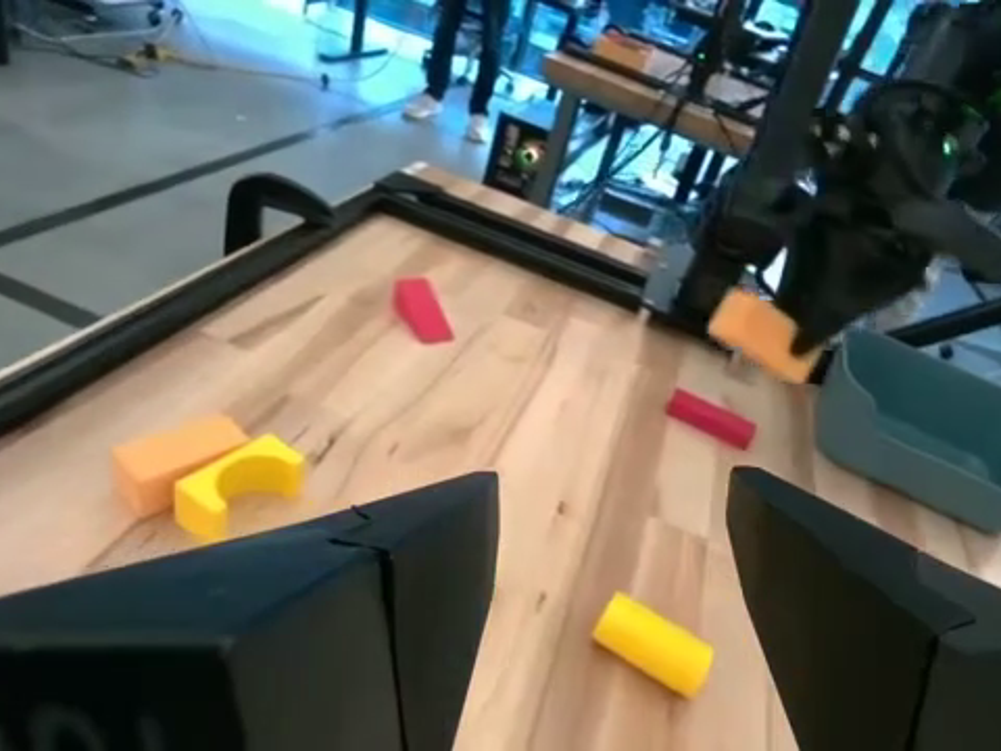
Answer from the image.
As the crow flies, the yellow block located at 261,468 to the yellow cylinder located at 651,643 is 0.236 m.
The yellow cylinder has a width of 0.028 m.
From one end to the other, the yellow cylinder is roughly 0.061 m.
